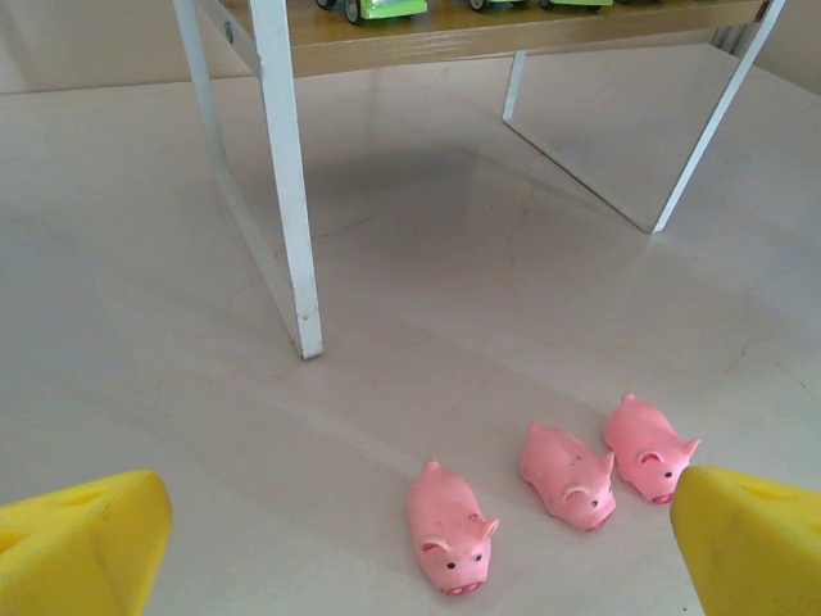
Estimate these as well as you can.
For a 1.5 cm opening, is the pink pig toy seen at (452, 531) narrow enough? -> no
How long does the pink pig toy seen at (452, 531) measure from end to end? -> 4.5 cm
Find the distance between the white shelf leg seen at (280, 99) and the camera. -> 18.0 cm
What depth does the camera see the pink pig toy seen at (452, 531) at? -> 19.5 cm
